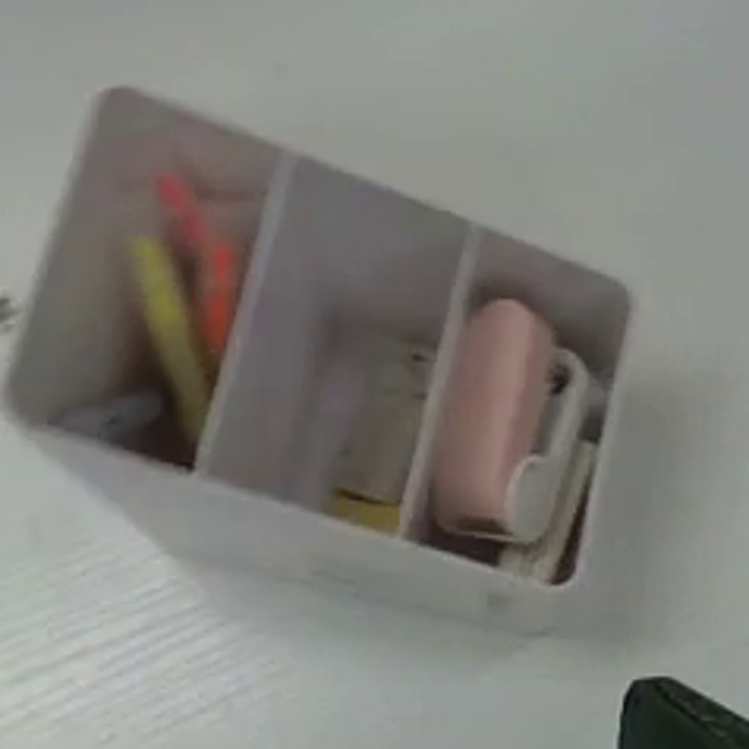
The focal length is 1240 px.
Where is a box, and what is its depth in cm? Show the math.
Position in the image: (357, 269)
Edge pixels: (38, 277), (605, 494)
Span in the image = √((605 − 38)² + (494 − 277)²) = 607 px
Physical span ≈ 16.7 cm
Depth = focal length × physical span / span in the image = 1240 × 16.7 / 607 = 34.1 cm
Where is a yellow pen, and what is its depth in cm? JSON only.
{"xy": [162, 300], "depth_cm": 34.5}
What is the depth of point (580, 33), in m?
0.45
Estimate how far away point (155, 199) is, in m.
0.34
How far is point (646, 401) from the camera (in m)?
0.41
